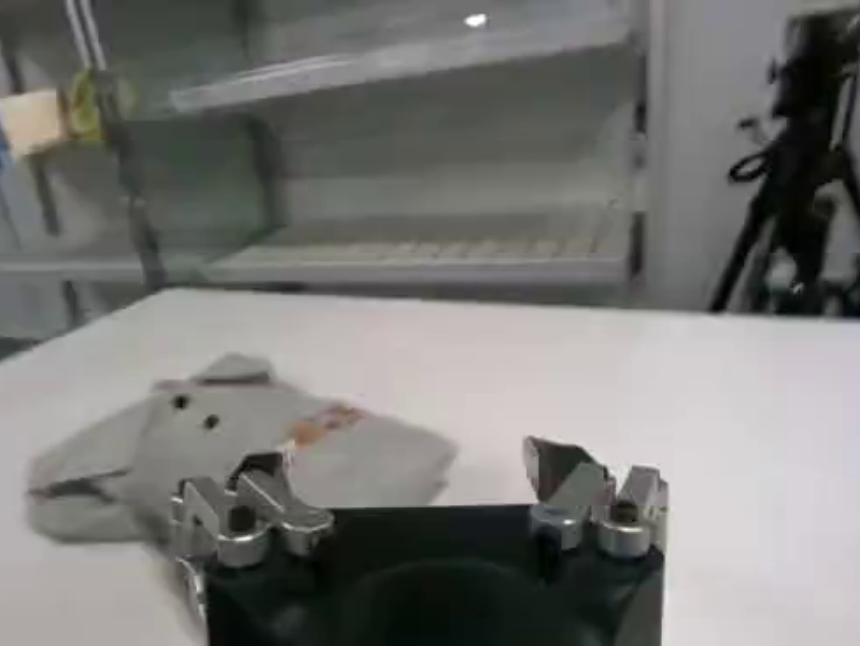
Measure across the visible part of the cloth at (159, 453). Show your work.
Physical size ≈ 28.0 cm
Opposite edges: (30, 473), (395, 419)
Size in pixels = √((395 - 30)² + (473 - 419)²) = 369 px
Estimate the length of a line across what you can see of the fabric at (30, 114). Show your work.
Physical size ≈ 13.9 cm
Opposite edges: (25, 94), (40, 149)
Size in pixels = √((40 - 25)² + (149 - 94)²) = 57 px
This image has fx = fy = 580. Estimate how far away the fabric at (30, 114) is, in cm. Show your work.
Distance = focal length · physical size / size in pixels = 580 · 13.9 / 57 = 141.4 cm
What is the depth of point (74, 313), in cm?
212.2
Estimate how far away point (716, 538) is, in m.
0.318
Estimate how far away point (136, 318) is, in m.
0.831
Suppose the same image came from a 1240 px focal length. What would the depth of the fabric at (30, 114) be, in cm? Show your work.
Distance = focal length · physical size / size in pixels = 1240 · 13.9 / 57 = 302.4 cm
